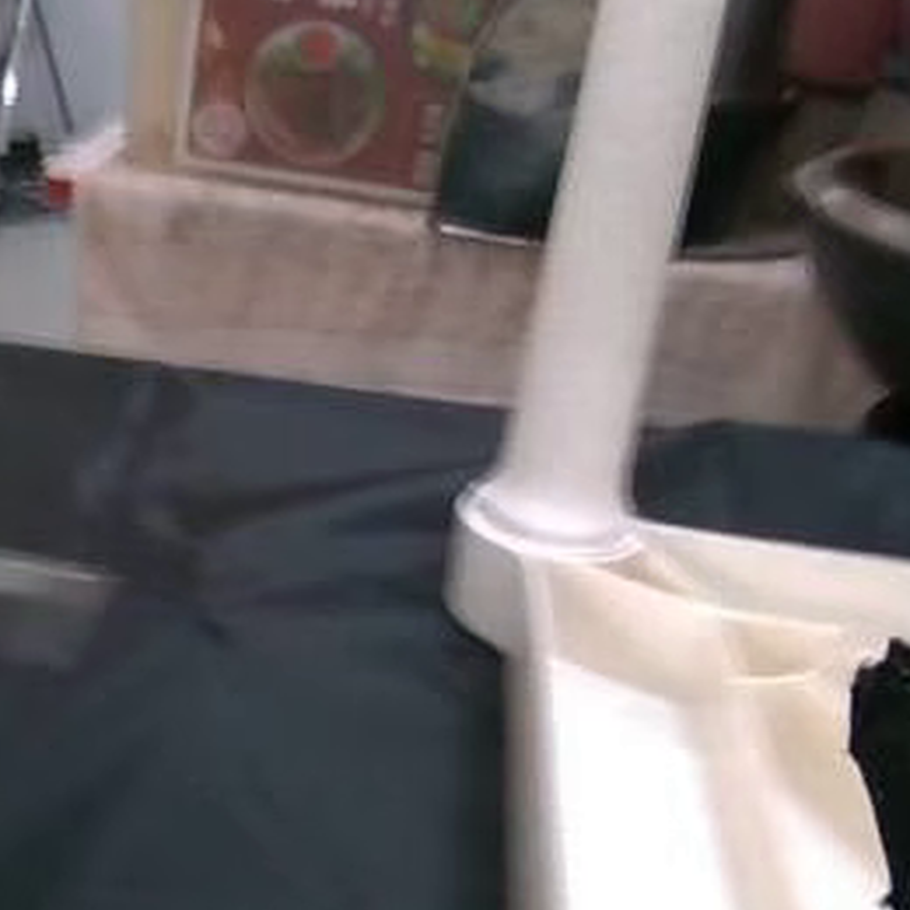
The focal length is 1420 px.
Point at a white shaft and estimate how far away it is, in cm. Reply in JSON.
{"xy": [558, 491], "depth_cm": 41.9}
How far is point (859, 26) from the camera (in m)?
0.912
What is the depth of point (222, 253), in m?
0.921
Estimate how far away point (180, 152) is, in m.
0.940
